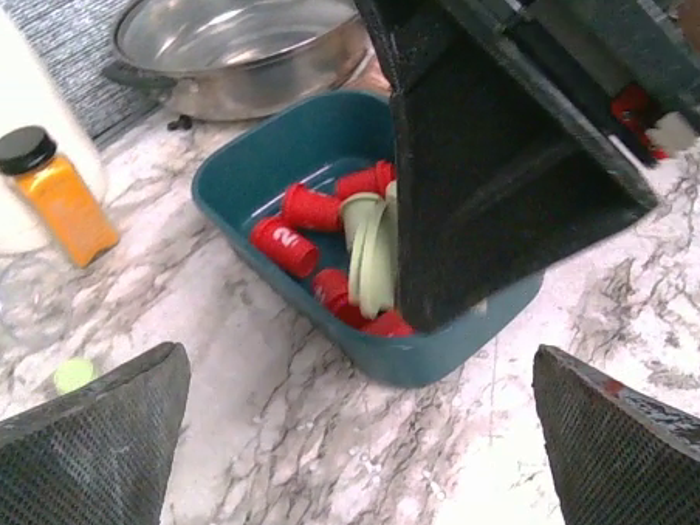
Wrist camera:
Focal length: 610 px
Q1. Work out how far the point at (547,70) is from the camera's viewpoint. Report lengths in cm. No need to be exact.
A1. 13

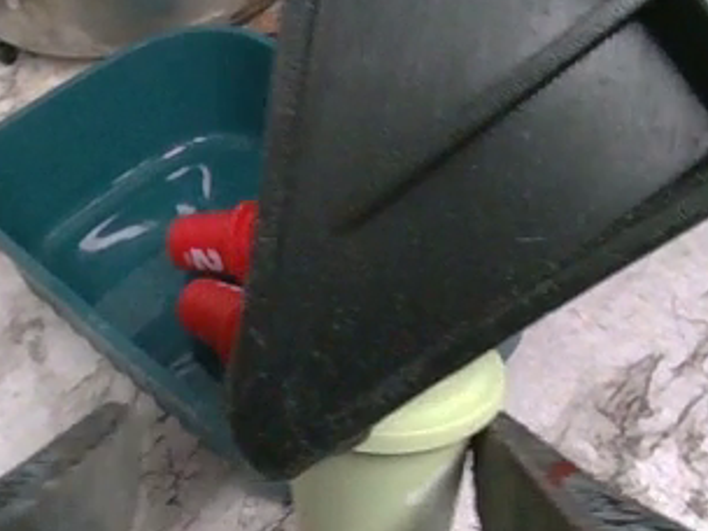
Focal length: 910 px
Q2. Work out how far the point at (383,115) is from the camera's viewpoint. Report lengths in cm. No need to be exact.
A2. 11

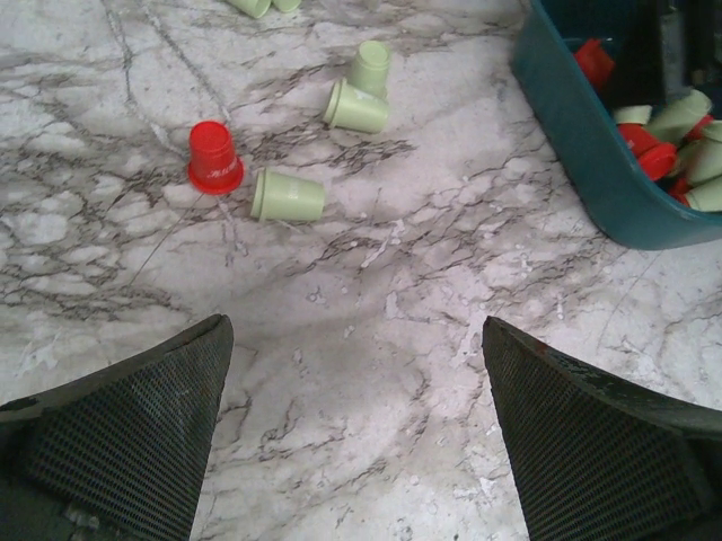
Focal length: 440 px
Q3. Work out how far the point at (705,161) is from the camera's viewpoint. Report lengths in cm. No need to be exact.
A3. 30

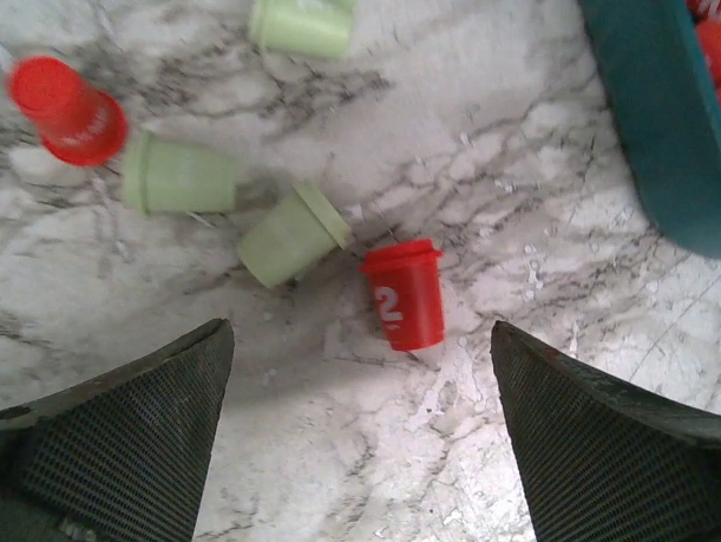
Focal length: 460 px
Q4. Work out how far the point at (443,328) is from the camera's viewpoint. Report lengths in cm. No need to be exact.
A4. 19

